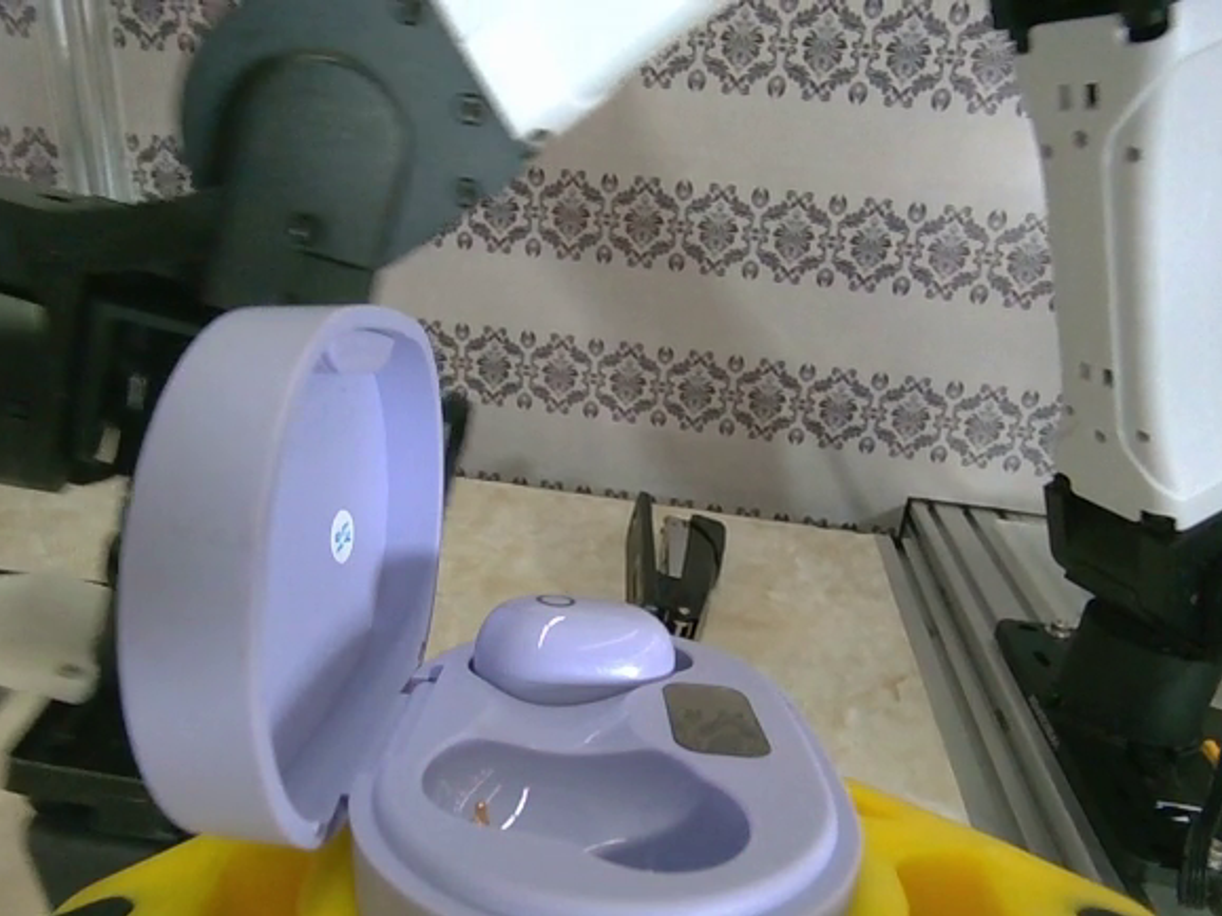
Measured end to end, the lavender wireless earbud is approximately 21 millimetres.
